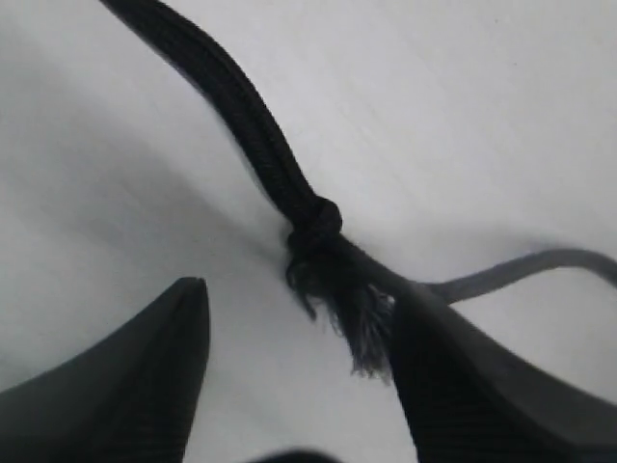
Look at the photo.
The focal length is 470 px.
Q1. Distance, the spot at (518,189) to the spot at (534,101)? Answer in meters.
A1. 0.036 m

Q2. Distance, the spot at (385,163) to the spot at (267,259)? Answer in meters.
A2. 0.058 m

Q3. Distance, the spot at (335,406) to the spot at (220,80)? Answer in meters.
A3. 0.132 m

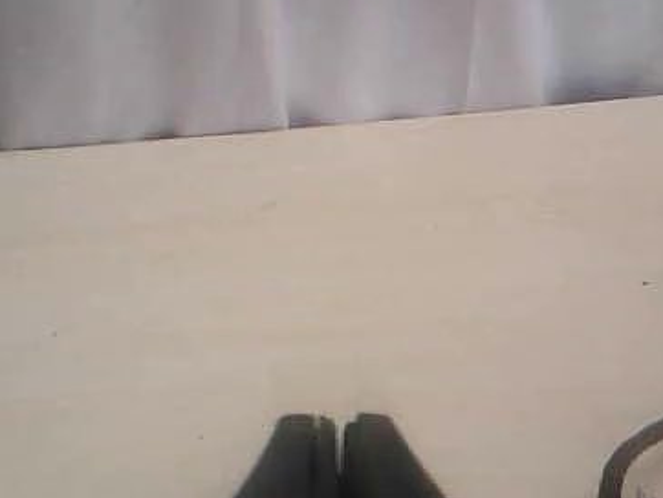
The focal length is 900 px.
Q4. Distance, the spot at (35,257) to the spot at (88,374)? Answer in meters.
A4. 0.122 m

Q5. Distance, the spot at (163,165) to the spot at (583,57)? Answer in meters.
A5. 0.319 m

Q6. Distance, the spot at (277,249) to the spot at (572,343)? Answer in meters.
A6. 0.179 m

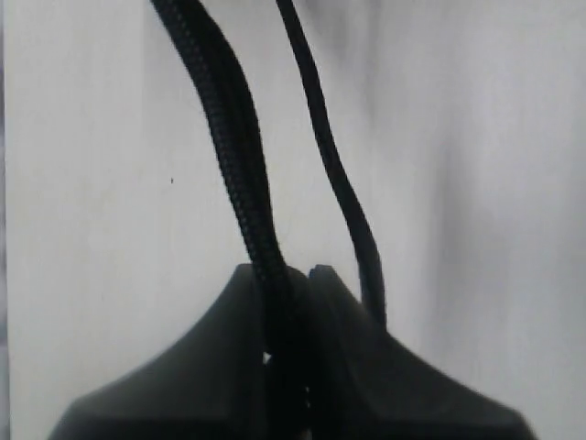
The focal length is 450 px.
Q7. Distance, the spot at (558,358) to the spot at (189,309)? Answer in meters.
A7. 0.225 m

Q8. Distance, the spot at (487,91) to the spot at (502,149)? Answer in meters.
A8. 0.027 m

Q9. Distance, the spot at (59,310) to the spot at (138,38)? Answer in meters.
A9. 0.257 m

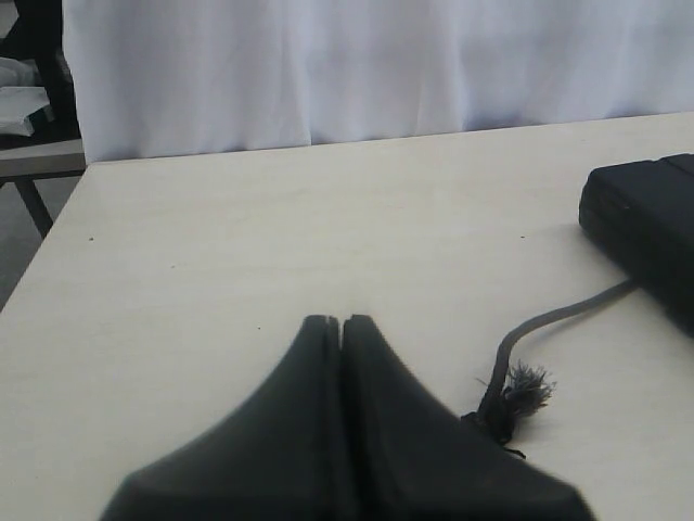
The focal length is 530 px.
Q10. Distance, the spot at (593,165) to the spot at (548,411)? Answer in meters.
A10. 0.359 m

Q11. Distance, the spot at (602,53) to the spot at (568,94)? Answer in meters.
A11. 0.058 m

Q12. Distance, the spot at (270,136) to the spot at (233,250)? Answer in meters.
A12. 0.218 m

